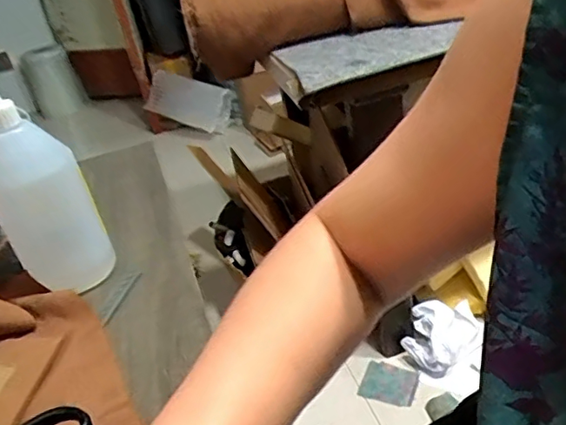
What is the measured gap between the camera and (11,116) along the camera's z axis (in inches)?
17.32

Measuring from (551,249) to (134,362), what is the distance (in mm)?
314

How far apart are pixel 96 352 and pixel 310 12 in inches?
27.43

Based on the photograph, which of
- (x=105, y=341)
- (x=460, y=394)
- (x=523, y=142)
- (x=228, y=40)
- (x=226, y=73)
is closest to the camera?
(x=523, y=142)

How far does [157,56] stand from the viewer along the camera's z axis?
8.204 feet

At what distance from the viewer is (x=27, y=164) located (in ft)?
1.502

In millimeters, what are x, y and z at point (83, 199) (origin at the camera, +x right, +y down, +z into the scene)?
(-186, -12, 514)

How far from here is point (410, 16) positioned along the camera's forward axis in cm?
91.5

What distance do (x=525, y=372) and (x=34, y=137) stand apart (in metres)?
0.406

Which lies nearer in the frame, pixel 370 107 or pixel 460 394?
pixel 370 107

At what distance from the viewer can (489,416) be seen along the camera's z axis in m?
0.226

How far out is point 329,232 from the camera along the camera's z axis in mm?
342

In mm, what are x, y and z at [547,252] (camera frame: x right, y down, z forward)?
(102, 15, 212)

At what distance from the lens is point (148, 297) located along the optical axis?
0.476 meters

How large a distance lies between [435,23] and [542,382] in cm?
83.5

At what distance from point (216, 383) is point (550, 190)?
0.181m

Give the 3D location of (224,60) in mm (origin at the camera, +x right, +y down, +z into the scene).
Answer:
(-97, -252, 911)

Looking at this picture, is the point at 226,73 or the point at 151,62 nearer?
the point at 226,73

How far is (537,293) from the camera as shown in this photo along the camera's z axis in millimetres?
215

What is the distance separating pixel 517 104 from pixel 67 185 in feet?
1.296

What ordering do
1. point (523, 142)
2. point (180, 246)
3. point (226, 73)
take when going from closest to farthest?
point (523, 142) → point (180, 246) → point (226, 73)

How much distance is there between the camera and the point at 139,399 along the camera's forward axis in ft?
1.259

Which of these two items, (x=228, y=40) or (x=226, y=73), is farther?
(x=226, y=73)
